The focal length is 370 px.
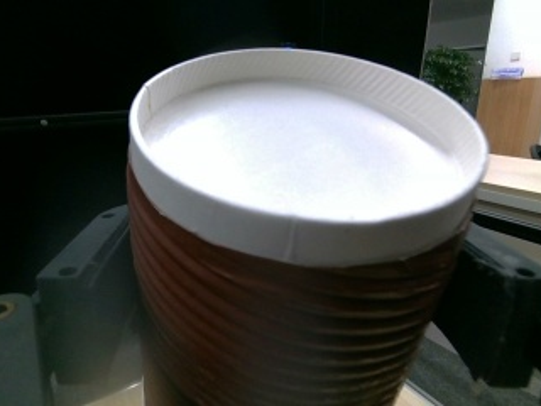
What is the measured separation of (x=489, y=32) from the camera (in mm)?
4061

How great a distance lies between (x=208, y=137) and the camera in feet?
0.25

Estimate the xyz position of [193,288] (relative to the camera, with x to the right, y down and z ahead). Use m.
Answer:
(-0.013, 0.014, 0.060)

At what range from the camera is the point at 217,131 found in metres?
0.08

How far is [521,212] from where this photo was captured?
51.01 inches

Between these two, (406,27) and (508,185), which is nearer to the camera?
(406,27)

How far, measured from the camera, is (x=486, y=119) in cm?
378.7

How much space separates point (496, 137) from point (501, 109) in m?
0.27

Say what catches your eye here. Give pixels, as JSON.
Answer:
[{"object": "cup", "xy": [306, 159]}]

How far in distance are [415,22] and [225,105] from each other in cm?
131.8

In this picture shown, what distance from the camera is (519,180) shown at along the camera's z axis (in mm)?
1416

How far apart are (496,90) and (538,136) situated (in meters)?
0.58

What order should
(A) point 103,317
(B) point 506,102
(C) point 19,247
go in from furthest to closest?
(B) point 506,102 > (C) point 19,247 > (A) point 103,317

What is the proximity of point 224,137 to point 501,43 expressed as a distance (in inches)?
188.47

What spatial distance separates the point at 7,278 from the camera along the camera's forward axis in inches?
44.47

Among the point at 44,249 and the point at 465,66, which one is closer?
the point at 44,249

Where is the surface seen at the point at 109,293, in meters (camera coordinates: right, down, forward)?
(-0.031, 0.018, 0.069)

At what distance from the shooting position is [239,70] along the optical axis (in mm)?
94
